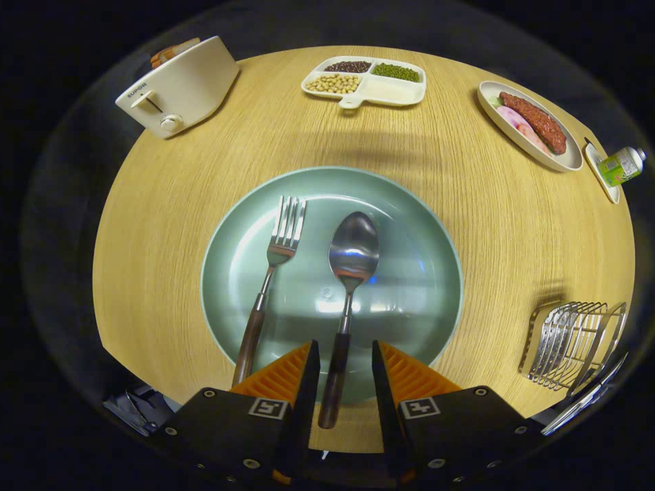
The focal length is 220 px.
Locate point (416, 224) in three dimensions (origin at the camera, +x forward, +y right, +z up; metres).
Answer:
(0.166, 0.070, 0.019)

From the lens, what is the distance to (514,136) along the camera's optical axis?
6.56 inches

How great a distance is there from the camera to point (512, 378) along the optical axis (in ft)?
0.439

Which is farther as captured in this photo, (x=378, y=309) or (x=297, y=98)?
(x=297, y=98)

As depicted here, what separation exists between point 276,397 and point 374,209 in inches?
6.50

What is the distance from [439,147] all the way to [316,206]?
0.152m

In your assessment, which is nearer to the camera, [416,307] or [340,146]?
[416,307]

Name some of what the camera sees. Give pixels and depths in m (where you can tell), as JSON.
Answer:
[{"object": "round pale-green plate", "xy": [409, 225], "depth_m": 0.169}, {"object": "small green-labelled bottle", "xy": [621, 166]}, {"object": "matching dark wooden handle", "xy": [250, 337], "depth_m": 0.150}, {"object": "cream toaster", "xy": [177, 88]}, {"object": "silver wire cutlery holder", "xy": [570, 341]}, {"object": "round light-wood desk", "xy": [505, 225], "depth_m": 0.170}]

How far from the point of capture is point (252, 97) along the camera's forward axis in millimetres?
253

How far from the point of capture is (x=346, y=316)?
6.39 inches

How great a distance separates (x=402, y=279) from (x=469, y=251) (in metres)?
0.072

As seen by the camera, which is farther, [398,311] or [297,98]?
[297,98]

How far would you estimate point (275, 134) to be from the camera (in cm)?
22.6

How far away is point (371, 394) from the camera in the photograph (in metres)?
0.136

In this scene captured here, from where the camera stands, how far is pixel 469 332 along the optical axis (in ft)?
0.516

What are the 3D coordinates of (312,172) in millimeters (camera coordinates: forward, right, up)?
(173, -13, 68)

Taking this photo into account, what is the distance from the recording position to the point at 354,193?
7.12 inches

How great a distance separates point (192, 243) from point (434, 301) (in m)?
0.246
